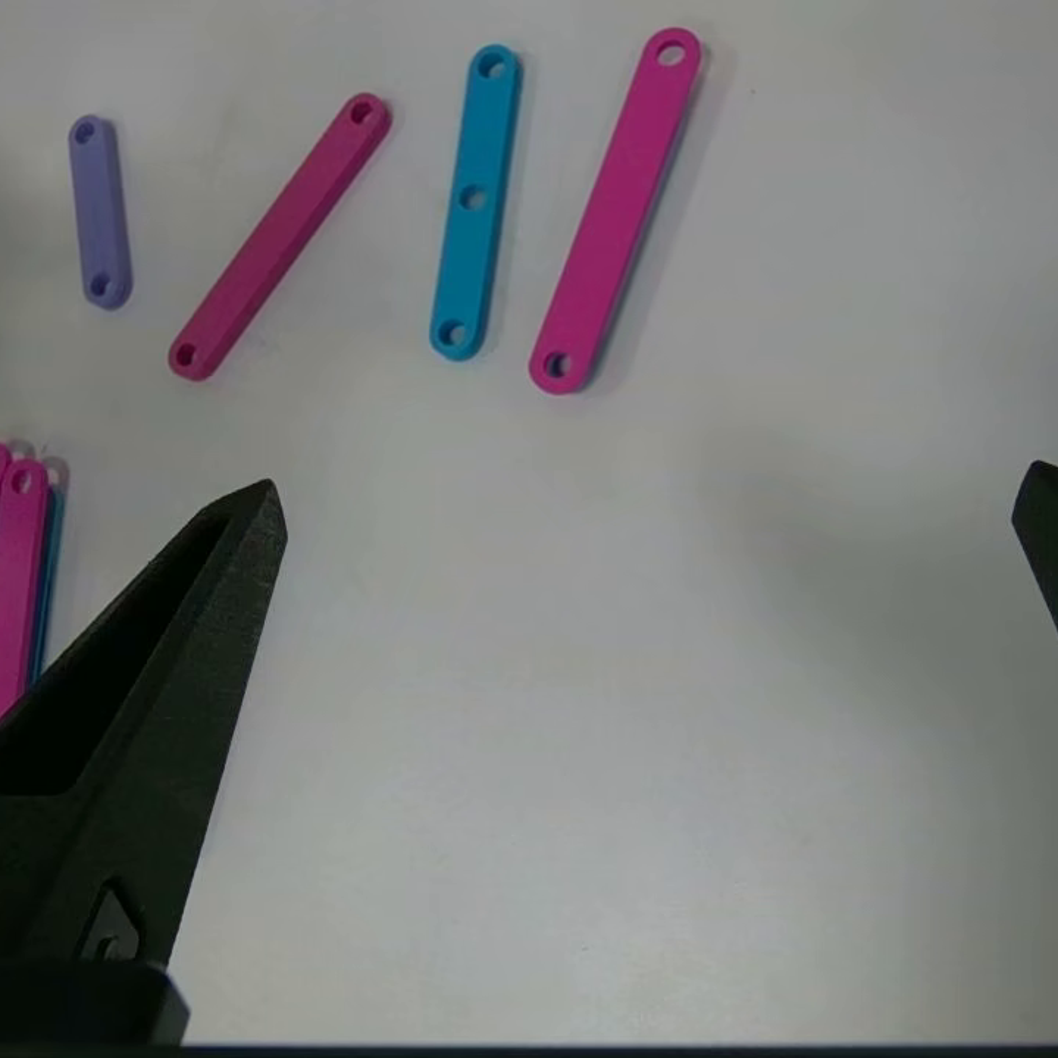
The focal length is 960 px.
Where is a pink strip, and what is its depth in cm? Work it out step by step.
Location: (344, 149)
Opposite edges: (179, 375), (380, 98)
Size in pixels = sqrt((380 - 179)^2 + (375 - 98)^2) = 342 px
Actual size: about 12.9 cm
Depth = focal length * actual size / size in pixels = 960 * 12.9 / 342 = 36.2 cm
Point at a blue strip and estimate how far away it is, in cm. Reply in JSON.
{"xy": [488, 122], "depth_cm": 34.1}
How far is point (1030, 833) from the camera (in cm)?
26.0
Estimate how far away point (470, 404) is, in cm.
33.2
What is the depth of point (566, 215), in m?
0.33
